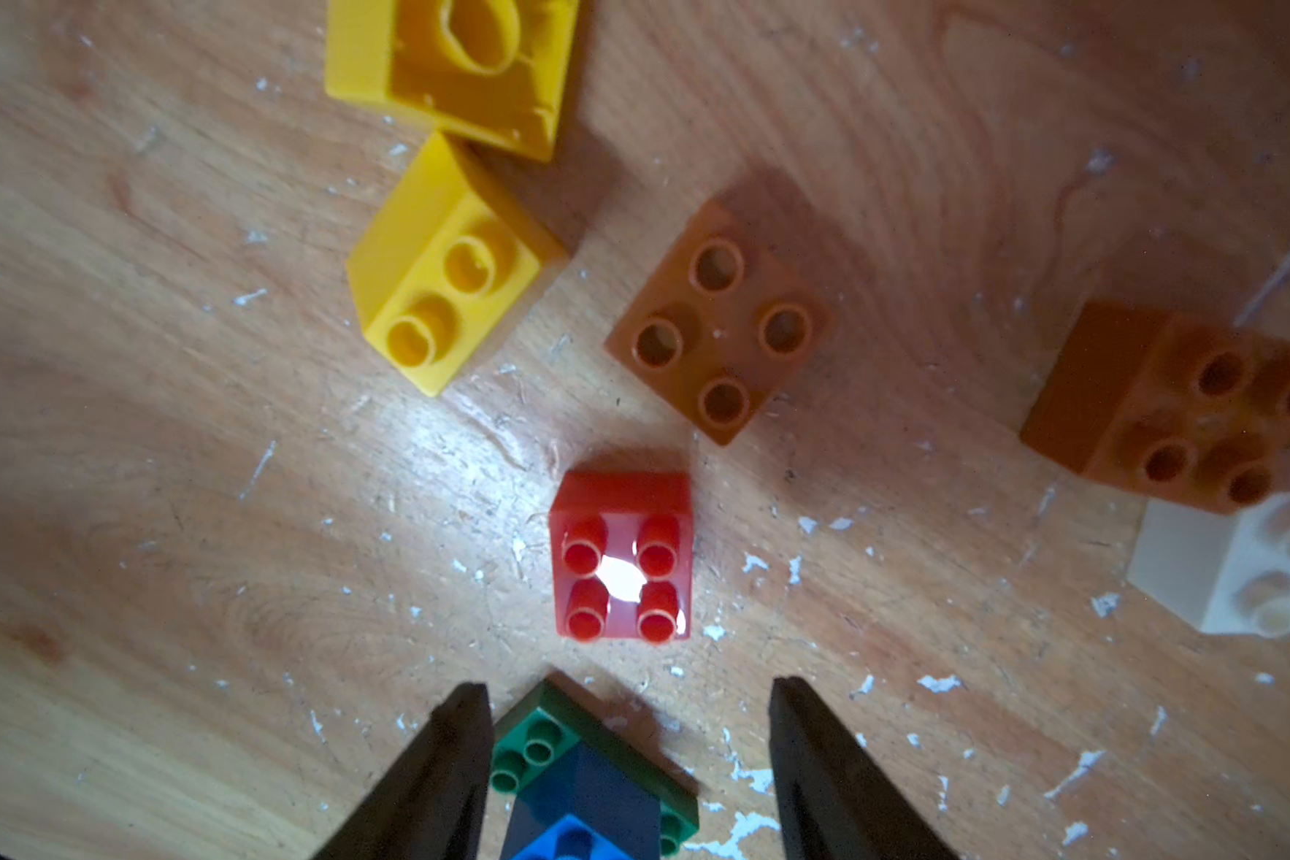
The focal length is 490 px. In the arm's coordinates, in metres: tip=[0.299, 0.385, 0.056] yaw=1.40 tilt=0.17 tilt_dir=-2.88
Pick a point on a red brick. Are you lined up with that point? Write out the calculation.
Red brick: pixel (621, 557)
Spot straight below the gripper: (638, 639)
Offset right in the image ≈ -0.004 m
Offset up in the image ≈ 0.018 m
Image right, in the arm's axes = (cos(yaw), sin(yaw)) = (cos(1.40), sin(1.40)) = (0.170, 0.985)
Image up, in the arm's axes = (-sin(yaw), cos(yaw)) = (-0.985, 0.170)
Move = offset right * image right + offset up * image up = -0.004 * (0.170, 0.985) + 0.018 * (-0.985, 0.170) = (-0.018, -0.001) m
Goal = tip + move = (0.299, 0.385) + (-0.018, -0.001) = (0.281, 0.384) m
Distance to move = sqrt((-0.018)^2 + (-0.001)^2) = 0.018 m
Lined up (within 0.02 m)? 0.018 < 0.02, so yes
